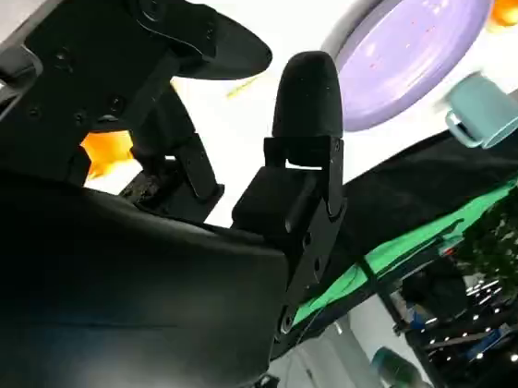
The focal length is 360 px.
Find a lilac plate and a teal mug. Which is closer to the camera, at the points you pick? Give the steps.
Lilac plate: at (415, 37), depth ≈ 37.0 cm
Teal mug: at (480, 111), depth ≈ 52.8 cm
Depths: 37.0 < 52.8
Answer: lilac plate
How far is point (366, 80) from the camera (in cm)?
38.9
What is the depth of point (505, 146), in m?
1.030
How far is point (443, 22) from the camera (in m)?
0.369
